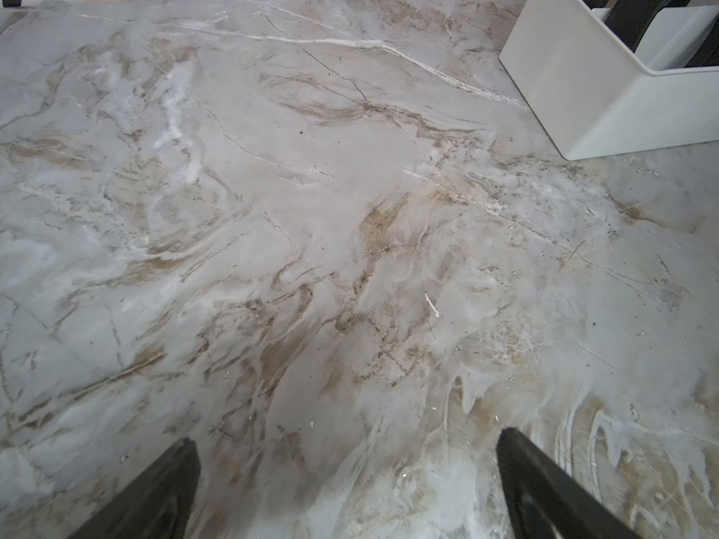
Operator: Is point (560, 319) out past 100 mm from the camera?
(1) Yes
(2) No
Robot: 1
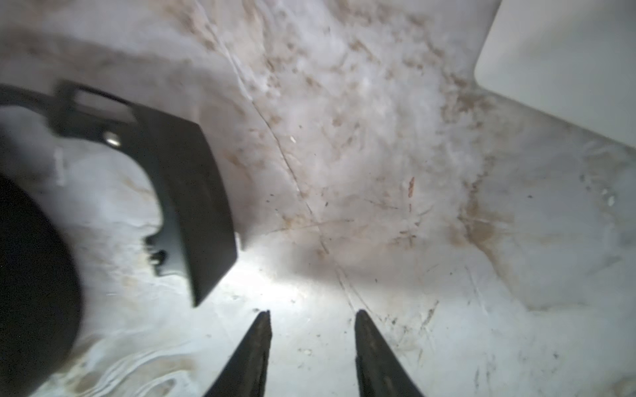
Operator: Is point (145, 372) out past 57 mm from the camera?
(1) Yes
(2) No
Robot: 1
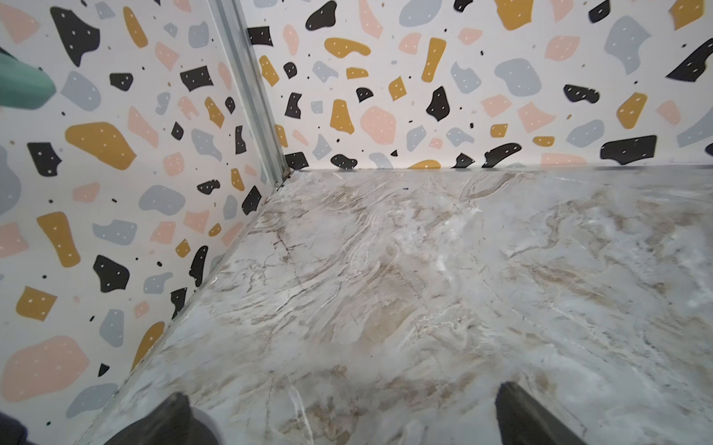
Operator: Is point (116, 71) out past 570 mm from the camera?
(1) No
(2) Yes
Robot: 1
